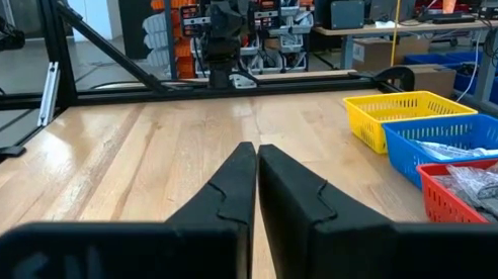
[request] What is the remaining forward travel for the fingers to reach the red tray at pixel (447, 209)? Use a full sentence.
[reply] For the fingertips to be even with the red tray at pixel (447, 209), the arm must advance 15.3 cm.
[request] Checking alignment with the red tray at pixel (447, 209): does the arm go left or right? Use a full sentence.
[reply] Relative to the gripper, the red tray at pixel (447, 209) is on the right.
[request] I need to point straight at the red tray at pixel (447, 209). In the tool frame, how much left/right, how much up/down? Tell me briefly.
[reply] You'd move 19.9 cm to the right and 14.7 cm down.
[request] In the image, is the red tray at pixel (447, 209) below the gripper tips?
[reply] Yes.
